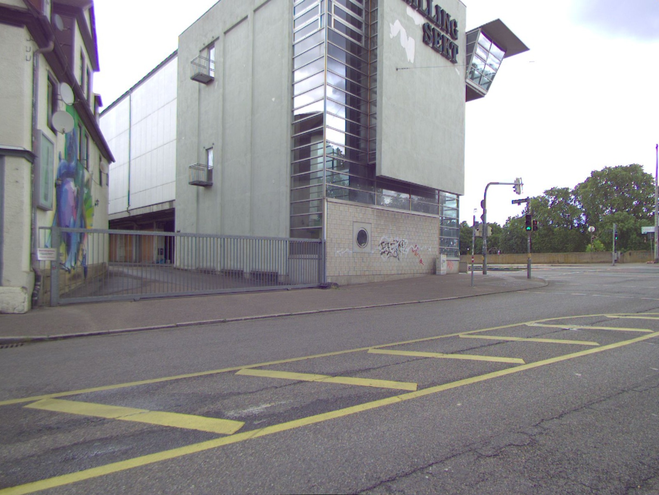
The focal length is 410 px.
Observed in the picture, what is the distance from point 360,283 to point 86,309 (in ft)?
34.2

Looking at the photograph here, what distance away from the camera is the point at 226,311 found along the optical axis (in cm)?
1010

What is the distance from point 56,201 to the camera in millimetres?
12809

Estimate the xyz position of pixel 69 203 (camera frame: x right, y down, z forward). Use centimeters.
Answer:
(-937, -151, 1457)

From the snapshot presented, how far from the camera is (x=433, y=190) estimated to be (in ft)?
78.6

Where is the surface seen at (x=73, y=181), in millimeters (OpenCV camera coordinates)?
(-9608, -2383, 15184)

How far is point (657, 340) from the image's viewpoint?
22.2ft

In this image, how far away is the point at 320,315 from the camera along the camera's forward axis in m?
9.58

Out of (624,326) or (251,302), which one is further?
(251,302)

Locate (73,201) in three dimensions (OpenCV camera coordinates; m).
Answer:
(-9.59, -1.66, 15.14)

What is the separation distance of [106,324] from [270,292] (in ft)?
20.1

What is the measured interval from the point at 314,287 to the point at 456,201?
14.1m

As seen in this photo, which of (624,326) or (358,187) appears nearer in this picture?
(624,326)

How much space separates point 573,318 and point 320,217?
1084 centimetres

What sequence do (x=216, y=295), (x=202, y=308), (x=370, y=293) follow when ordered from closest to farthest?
(x=202, y=308) → (x=216, y=295) → (x=370, y=293)

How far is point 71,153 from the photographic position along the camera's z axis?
14.8 meters

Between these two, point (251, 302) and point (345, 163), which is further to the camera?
point (345, 163)

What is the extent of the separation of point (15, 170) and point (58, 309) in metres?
3.23

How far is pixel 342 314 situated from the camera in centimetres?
955

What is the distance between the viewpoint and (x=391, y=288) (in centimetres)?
1536

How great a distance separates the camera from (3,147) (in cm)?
926

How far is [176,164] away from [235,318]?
20774 mm

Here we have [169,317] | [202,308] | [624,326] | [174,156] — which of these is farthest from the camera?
[174,156]
